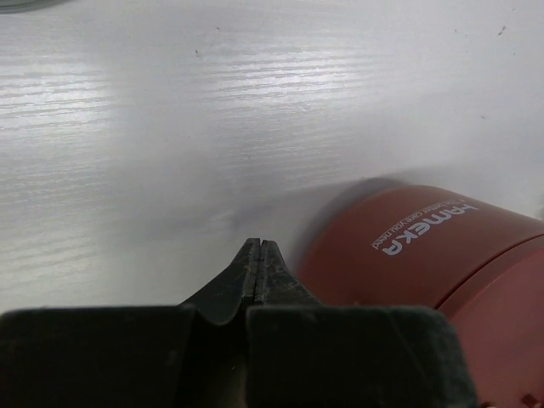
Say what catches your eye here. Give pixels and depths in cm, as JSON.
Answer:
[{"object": "wall lettering", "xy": [425, 224], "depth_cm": 14.6}]

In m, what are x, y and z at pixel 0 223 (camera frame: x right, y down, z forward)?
(-0.113, 0.006, 0.135)

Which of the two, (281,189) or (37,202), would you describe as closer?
(37,202)

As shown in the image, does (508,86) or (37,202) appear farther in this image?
(508,86)

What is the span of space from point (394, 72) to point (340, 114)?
38 mm

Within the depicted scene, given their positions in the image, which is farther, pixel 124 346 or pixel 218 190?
pixel 218 190

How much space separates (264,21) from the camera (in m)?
0.145

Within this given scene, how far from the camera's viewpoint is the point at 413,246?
0.460 ft

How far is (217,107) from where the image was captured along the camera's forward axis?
15.0 cm

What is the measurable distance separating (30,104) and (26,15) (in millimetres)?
30

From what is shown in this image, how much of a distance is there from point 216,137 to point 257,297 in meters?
0.093

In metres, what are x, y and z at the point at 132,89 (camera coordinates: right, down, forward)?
(-0.058, -0.049, 0.136)

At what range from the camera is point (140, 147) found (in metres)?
0.145

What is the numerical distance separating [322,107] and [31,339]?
6.23 inches

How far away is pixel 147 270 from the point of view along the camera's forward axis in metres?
0.165

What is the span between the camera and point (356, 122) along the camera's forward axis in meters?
0.179

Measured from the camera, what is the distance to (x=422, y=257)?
13.4 cm

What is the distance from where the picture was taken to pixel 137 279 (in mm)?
165
